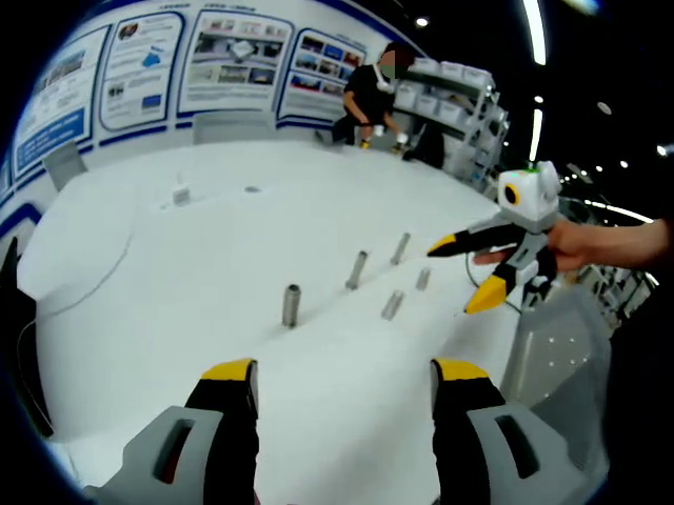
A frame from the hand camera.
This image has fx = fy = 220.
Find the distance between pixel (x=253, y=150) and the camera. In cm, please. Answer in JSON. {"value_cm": 76.3}
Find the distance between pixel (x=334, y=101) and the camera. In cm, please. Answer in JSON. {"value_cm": 218.1}
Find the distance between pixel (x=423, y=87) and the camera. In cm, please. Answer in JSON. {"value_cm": 276.5}
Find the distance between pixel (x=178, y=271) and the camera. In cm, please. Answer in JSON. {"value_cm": 24.2}
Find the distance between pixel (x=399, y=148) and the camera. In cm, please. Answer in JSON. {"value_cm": 151.9}
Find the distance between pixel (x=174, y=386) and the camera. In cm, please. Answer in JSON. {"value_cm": 13.8}
